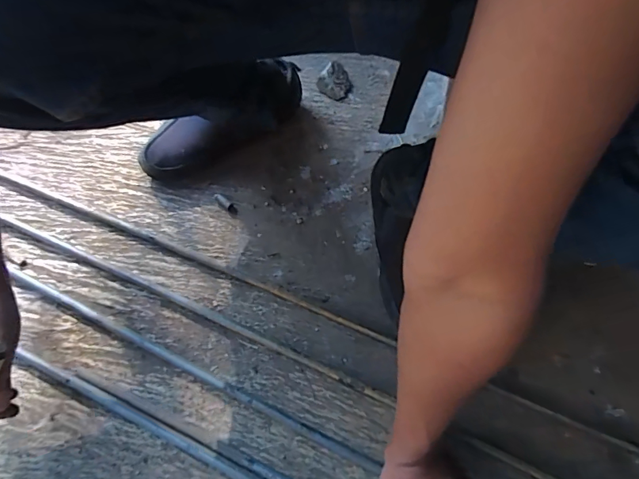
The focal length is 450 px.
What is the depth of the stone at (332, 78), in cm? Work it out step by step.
Edge pixels: (320, 72), (348, 95)
Physical size ≈ 6.0 cm
Size in pixels = √((348 − 320)² + (95 − 72)²) = 36 px
Distance = focal length × physical size ÷ size in pixels = 450 × 6.0 ÷ 36 = 75.0 cm
